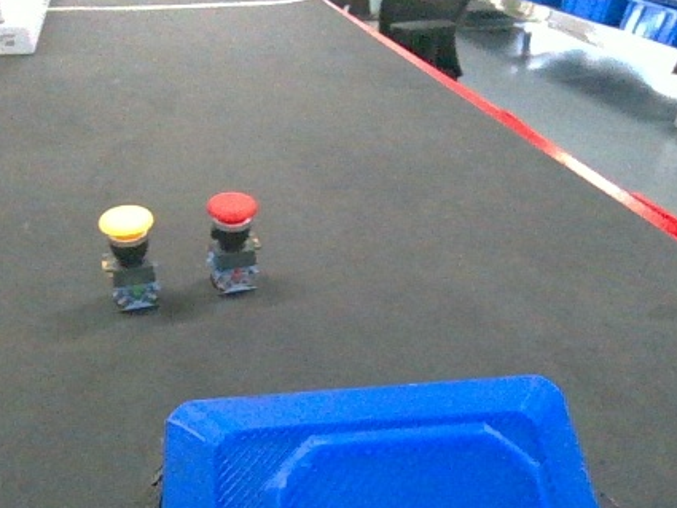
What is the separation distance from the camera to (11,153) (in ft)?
2.415

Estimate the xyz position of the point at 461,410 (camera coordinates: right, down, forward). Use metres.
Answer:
(0.014, 0.018, 0.072)

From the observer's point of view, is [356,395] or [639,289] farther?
[639,289]

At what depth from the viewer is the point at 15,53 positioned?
3.392ft

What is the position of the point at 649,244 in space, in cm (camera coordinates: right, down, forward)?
(30.4, -0.8, 66.0)

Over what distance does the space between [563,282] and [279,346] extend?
0.887 feet

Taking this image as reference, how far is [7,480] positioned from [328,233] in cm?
36.3

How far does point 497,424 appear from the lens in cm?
7.2

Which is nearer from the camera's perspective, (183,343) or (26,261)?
(183,343)

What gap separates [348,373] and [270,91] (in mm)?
616

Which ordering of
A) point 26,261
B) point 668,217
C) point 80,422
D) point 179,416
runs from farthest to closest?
point 668,217
point 26,261
point 80,422
point 179,416

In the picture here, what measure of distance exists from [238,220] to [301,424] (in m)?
0.428

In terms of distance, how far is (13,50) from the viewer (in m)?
1.030

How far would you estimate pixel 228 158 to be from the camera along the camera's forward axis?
765mm

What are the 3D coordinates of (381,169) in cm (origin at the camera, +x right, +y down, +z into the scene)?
(4.8, -9.7, 76.9)

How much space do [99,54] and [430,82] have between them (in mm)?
541

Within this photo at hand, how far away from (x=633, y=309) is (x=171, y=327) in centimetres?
38.2

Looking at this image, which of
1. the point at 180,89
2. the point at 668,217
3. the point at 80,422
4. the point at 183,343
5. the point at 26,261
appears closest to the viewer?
the point at 80,422

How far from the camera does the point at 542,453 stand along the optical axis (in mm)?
71

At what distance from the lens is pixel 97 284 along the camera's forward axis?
52.2cm

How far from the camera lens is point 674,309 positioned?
0.562 metres

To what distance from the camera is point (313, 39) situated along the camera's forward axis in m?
1.212

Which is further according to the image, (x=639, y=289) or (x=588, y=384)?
(x=639, y=289)
